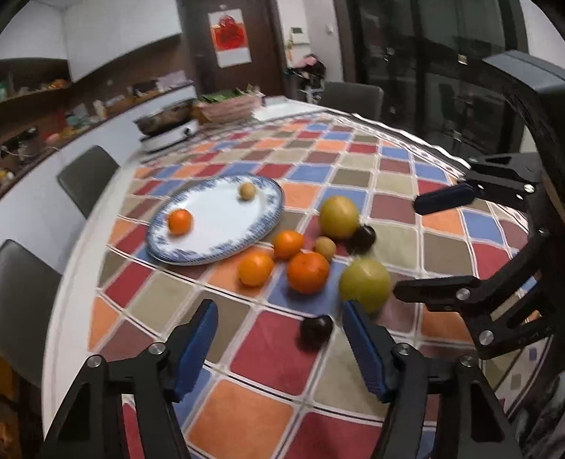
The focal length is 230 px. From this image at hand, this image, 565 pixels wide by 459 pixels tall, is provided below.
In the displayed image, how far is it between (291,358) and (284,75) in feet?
8.504

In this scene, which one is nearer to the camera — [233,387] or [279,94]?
[233,387]

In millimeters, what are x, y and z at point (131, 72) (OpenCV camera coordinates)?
(-1384, -1487, 1449)

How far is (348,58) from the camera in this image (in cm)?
156.1

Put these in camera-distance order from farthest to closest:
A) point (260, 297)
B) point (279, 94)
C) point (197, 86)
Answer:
point (279, 94) > point (197, 86) > point (260, 297)

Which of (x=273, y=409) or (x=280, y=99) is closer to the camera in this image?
(x=273, y=409)

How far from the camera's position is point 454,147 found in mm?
1103

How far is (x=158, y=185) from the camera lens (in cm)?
49.9

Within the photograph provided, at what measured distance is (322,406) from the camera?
0.137 meters

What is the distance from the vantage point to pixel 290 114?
84.2 cm

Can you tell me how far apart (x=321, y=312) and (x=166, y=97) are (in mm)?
2079

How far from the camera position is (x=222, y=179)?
42.1 cm

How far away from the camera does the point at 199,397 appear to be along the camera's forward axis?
5.86 inches

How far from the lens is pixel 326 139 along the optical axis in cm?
55.2

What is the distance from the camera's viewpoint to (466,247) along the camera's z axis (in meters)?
0.230

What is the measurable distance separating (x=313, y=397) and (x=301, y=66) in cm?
246.5

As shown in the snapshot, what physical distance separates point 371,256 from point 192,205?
11.69 inches

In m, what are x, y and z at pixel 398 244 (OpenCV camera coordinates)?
(0.139, 0.016, 0.254)

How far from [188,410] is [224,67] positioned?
264.0cm

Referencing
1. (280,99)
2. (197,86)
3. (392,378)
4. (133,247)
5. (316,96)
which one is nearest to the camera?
(392,378)

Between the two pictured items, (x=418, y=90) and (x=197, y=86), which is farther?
(x=197, y=86)

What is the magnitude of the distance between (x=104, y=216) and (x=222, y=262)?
1.302 ft

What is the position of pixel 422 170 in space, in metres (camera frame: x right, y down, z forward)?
(0.275, -0.119, 0.389)
